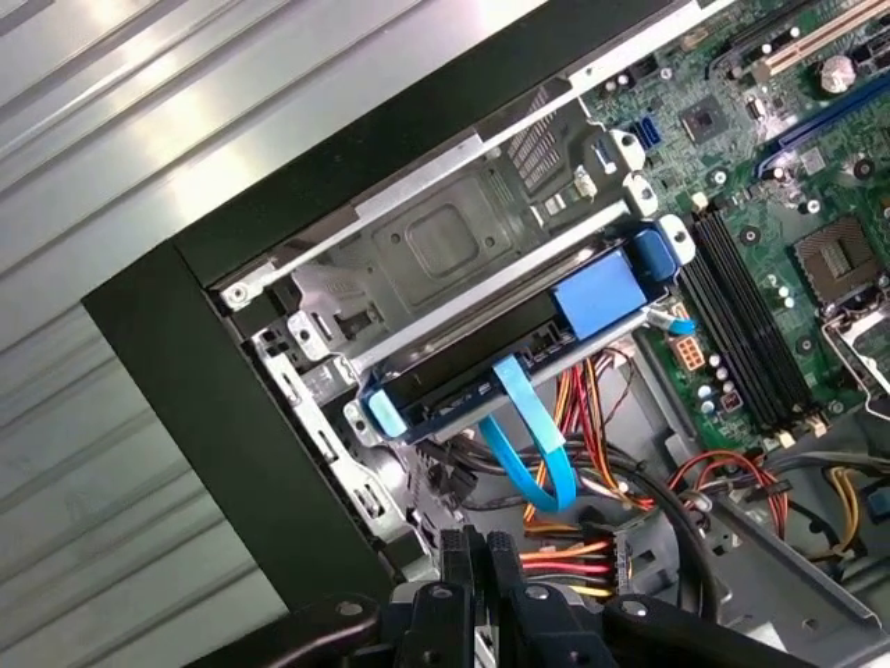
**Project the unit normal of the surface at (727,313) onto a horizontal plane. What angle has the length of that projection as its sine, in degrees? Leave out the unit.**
8

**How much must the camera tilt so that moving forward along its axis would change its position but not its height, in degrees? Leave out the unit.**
84

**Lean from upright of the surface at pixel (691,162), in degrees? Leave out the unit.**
88

